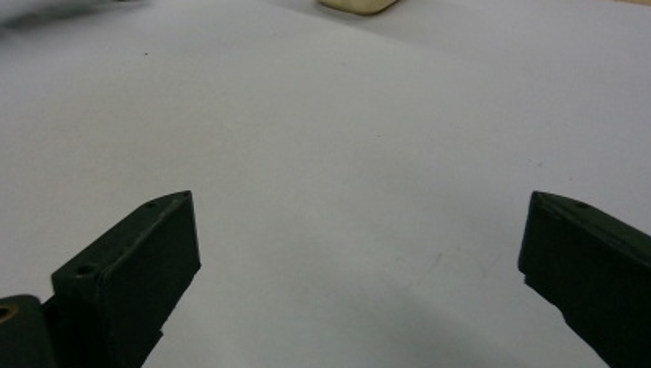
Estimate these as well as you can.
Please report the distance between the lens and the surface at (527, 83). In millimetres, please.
Looks like 225 millimetres.
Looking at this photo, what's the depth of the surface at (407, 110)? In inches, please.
8.4 inches, roughly.
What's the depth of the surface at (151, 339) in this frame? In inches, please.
That's 2.7 inches.
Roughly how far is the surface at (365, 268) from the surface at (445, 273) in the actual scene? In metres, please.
Estimated: 0.032 metres.
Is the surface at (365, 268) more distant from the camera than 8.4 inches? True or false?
false
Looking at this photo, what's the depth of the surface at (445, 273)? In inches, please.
5.6 inches from the camera.
